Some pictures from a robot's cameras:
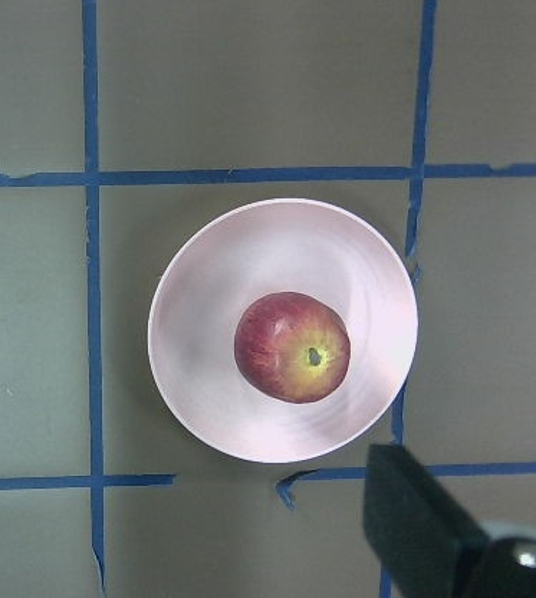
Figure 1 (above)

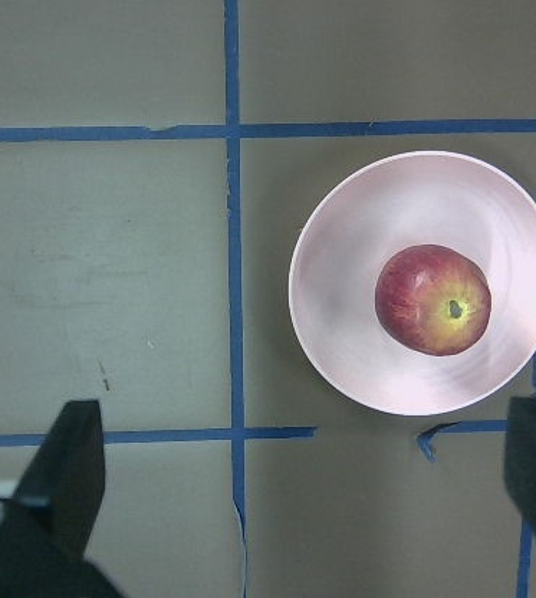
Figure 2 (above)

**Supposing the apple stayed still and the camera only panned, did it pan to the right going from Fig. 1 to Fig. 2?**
No

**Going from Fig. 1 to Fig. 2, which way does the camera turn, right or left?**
Left

